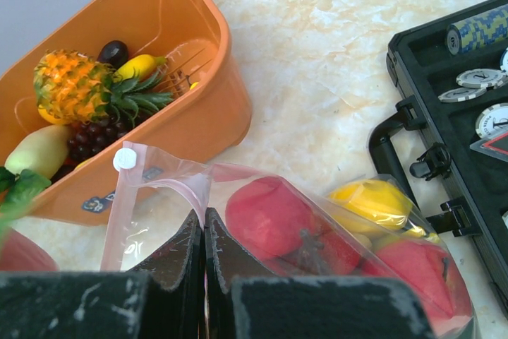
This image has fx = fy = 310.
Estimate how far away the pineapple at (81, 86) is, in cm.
43.4
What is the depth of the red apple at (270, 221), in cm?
25.2
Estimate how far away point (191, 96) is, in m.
0.313
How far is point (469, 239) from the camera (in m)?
0.312
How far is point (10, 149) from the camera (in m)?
0.467
